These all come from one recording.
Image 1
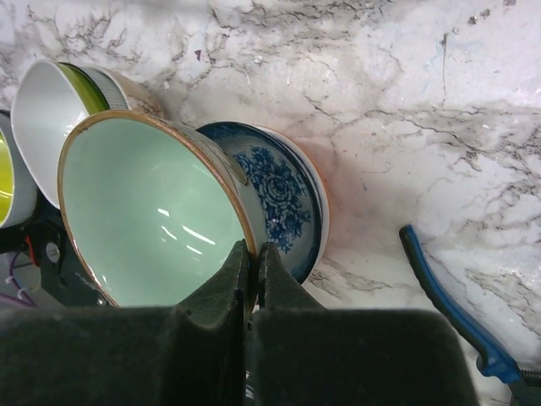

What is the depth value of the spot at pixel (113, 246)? about 7.5 inches
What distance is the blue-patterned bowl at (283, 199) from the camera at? about 7.1 inches
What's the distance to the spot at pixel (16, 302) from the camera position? about 20.4 inches
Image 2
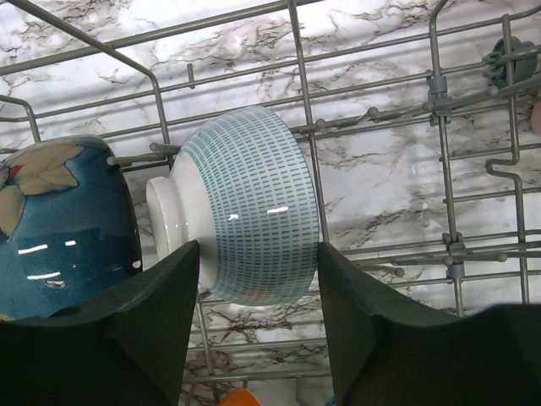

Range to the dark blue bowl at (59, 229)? about 6.0 inches
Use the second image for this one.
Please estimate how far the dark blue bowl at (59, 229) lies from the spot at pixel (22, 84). about 9.5 inches
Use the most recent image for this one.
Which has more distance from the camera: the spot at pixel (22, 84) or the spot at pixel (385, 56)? the spot at pixel (22, 84)
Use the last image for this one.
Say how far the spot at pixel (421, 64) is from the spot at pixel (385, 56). about 1.1 inches
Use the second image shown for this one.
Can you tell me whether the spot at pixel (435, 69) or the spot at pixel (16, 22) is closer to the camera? the spot at pixel (435, 69)
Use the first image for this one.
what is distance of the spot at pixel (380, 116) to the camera about 9.0 inches
